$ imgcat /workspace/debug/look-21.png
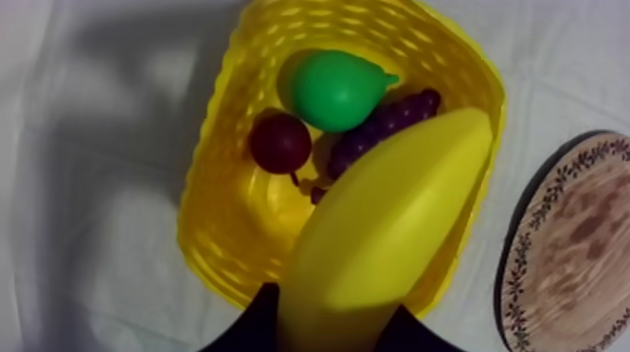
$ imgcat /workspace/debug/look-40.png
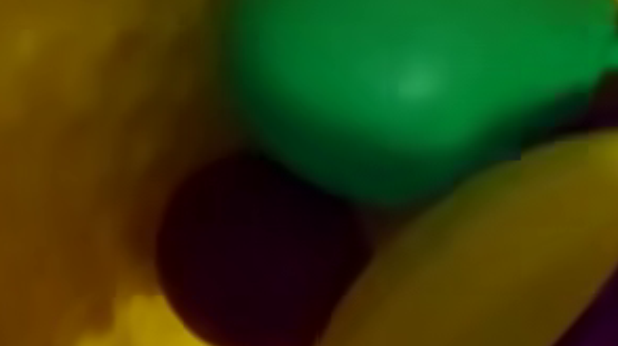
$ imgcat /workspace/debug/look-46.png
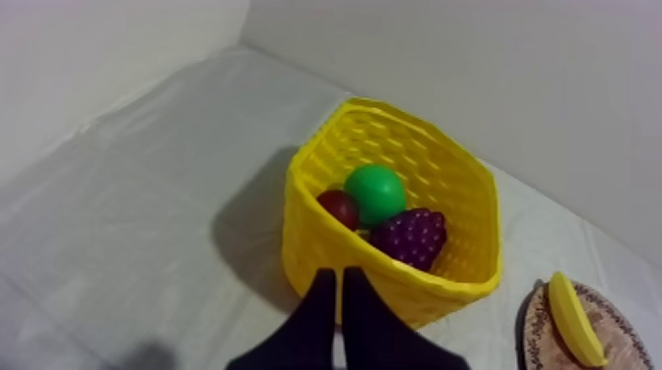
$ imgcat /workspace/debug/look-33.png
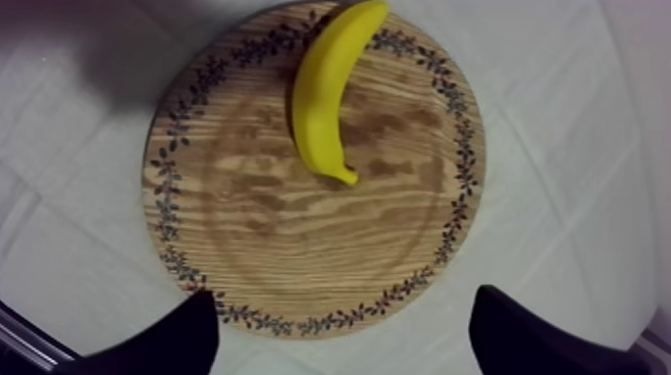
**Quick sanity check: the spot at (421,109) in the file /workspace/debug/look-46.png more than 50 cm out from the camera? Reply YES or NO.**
YES

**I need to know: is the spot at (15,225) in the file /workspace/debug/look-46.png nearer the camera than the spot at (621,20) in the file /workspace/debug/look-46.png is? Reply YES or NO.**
YES

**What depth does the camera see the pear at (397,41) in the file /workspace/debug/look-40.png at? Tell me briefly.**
The camera is 15.2 cm from the pear at (397,41) in the file /workspace/debug/look-40.png.

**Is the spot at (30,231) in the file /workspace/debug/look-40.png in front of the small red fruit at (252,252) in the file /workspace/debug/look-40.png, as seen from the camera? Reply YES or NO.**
YES

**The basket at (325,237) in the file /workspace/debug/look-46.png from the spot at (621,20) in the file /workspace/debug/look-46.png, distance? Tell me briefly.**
Around 63.2 cm.

